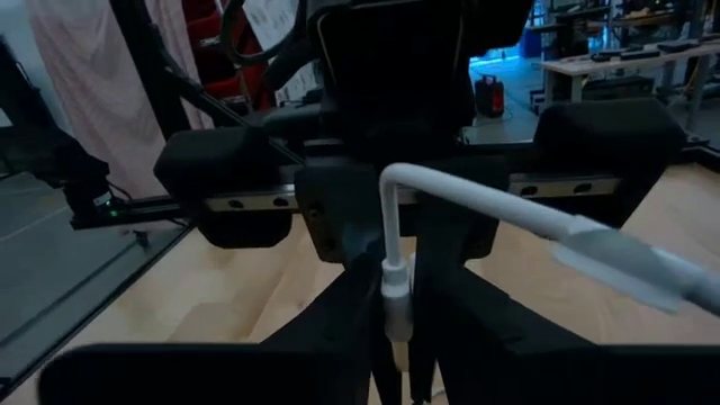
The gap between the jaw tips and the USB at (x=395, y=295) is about 1.7 centimetres.
